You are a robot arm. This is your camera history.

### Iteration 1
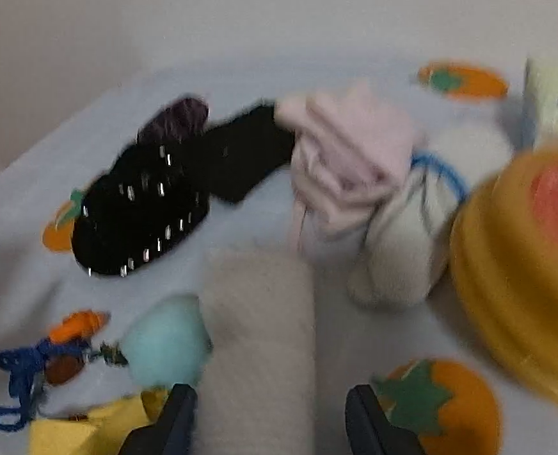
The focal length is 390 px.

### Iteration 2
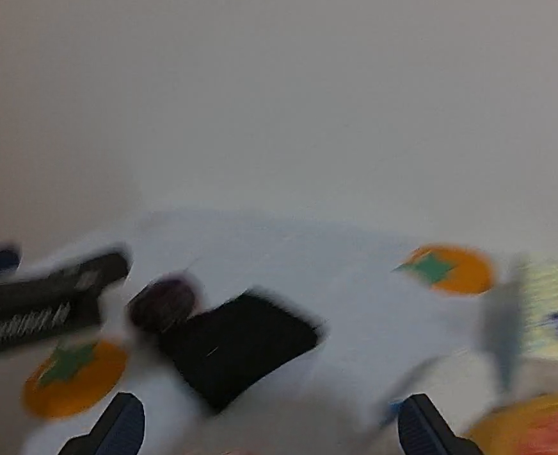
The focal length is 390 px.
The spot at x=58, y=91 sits 57.3 centimeters from the camera.
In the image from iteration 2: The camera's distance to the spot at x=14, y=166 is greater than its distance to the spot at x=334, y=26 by 37.2 centimeters.
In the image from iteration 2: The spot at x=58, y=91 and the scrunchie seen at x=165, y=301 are 52.2 centimeters apart.
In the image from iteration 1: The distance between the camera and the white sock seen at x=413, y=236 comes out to 15.4 centimeters.
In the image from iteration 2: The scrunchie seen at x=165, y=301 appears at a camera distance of 25.4 centimeters.
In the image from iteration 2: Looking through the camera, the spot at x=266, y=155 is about 45.3 centimeters away.
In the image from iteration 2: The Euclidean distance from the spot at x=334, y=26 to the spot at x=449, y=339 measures 30.6 centimeters.
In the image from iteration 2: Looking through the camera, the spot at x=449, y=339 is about 24.5 centimeters away.
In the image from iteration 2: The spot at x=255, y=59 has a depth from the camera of 41.3 centimeters.
